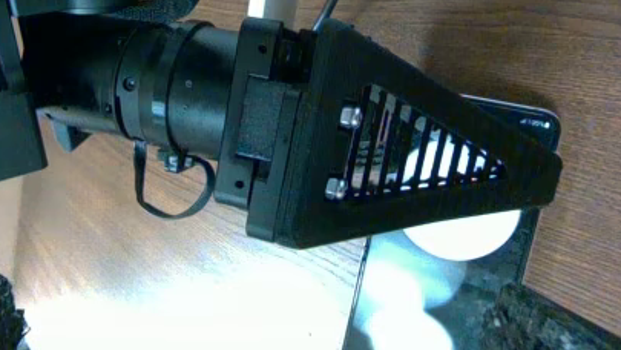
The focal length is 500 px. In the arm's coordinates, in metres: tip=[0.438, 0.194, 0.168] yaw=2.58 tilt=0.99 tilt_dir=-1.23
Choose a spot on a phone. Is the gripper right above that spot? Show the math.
Phone: pixel (437, 267)
Going straight down, the gripper lands at: (583, 239)
Gap right in the image ≈ -0.065 m
Gap up in the image ≈ -0.020 m
Image right, in the arm's axes = (cos(yaw), sin(yaw)) = (cos(2.58), sin(2.58)) = (-0.846, 0.533)
Image up, in the arm's axes = (-sin(yaw), cos(yaw)) = (-0.533, -0.846)
Move = gap right · image right + gap up · image up = -0.065 · (-0.846, 0.533) + (-0.020) · (-0.533, -0.846) = (0.066, -0.018) m
New position = tip + move = (0.438, 0.194) + (0.066, -0.018) = (0.504, 0.176) m
Length of the move = √(0.066² + (-0.018)²) = 0.068 m
Lined up (within 0.02 m)? 0.068 ≥ 0.02, so no
